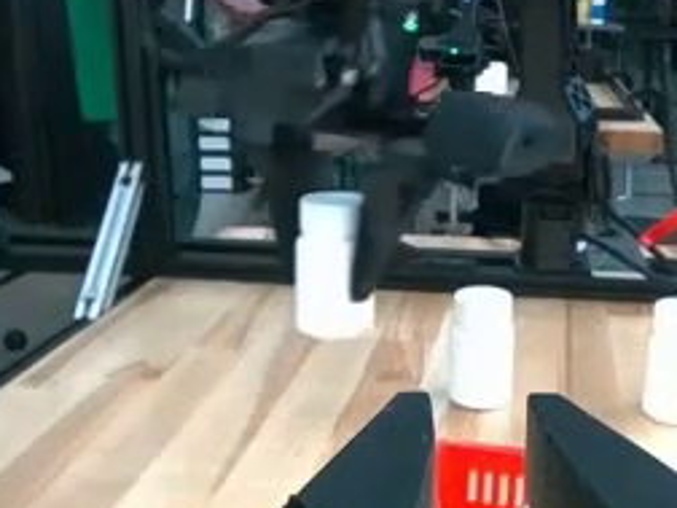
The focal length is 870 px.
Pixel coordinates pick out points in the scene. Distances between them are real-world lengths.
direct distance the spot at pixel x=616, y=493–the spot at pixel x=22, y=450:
19.1in
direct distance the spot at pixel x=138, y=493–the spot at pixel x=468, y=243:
18.2in
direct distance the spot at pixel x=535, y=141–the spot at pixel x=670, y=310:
7.0in
